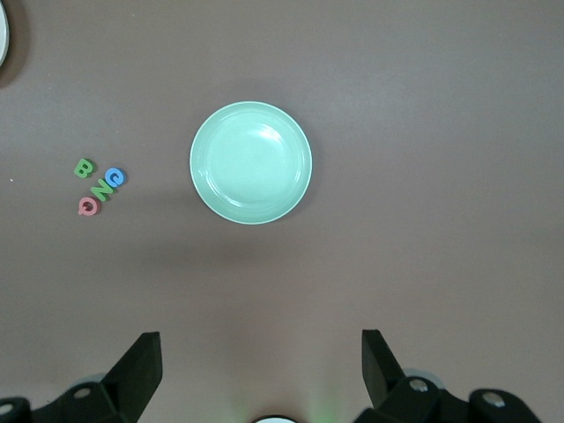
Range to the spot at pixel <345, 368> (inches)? roughly 25.7 inches
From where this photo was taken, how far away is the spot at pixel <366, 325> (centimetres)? roughly 63.4 centimetres
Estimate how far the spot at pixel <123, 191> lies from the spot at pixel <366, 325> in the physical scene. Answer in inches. roughly 19.7 inches
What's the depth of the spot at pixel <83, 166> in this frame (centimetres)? roughly 58.0 centimetres
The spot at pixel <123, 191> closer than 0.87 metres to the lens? yes
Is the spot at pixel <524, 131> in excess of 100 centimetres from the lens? no
